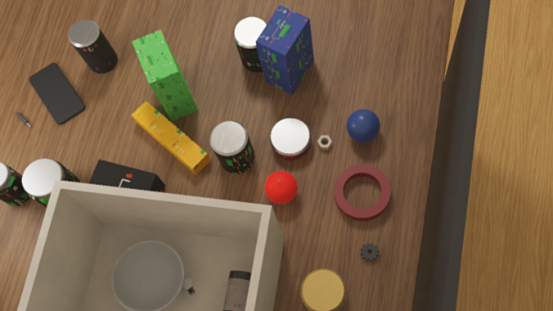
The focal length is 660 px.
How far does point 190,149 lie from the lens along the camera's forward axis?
1360mm

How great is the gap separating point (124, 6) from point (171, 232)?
55.7cm

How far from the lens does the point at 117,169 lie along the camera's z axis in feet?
4.340

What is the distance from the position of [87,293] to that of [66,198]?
229 millimetres

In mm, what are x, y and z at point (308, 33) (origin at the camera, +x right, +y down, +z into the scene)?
(65, -244, 1329)

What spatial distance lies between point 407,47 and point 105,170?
683 millimetres

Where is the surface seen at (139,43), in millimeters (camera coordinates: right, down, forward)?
(-265, -216, 1305)

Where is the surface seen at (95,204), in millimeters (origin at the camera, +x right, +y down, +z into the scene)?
(-329, 89, 1223)

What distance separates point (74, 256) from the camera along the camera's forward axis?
1236 mm

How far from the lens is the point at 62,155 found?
1.427 m

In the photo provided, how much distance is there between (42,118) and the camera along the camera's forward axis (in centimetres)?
146.5

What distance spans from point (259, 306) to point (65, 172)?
0.496 m

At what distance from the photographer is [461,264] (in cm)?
212.3

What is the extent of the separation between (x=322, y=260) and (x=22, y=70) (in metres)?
0.799

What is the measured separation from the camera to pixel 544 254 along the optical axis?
2.106m

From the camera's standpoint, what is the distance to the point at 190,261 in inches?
51.49

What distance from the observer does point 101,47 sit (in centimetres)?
141.2

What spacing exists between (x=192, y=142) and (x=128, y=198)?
25.2 cm
